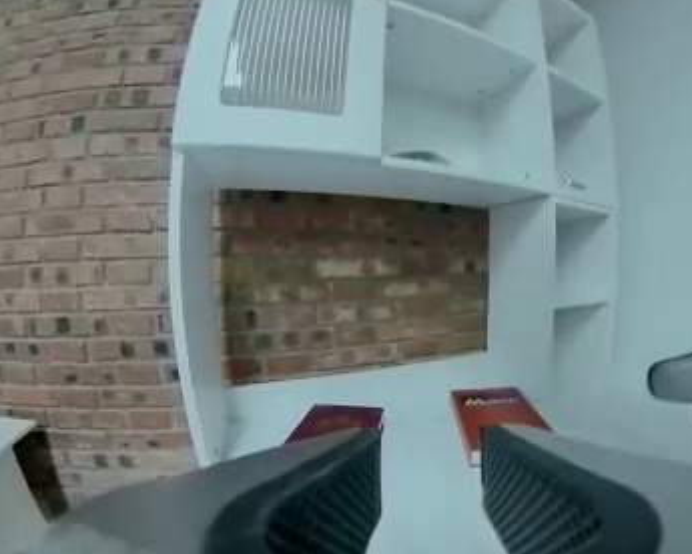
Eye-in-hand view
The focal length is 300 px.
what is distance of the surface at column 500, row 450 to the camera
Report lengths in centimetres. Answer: The depth is 8.5 centimetres.
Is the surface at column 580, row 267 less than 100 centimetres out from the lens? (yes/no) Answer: Yes
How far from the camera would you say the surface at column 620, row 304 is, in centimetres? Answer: That's 63.2 centimetres.
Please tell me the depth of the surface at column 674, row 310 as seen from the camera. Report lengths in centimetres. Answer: Looks like 47.9 centimetres.
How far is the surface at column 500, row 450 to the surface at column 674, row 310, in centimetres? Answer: roughly 86.4 centimetres
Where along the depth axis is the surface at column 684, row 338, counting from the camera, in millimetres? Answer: It's roughly 444 millimetres from the lens.
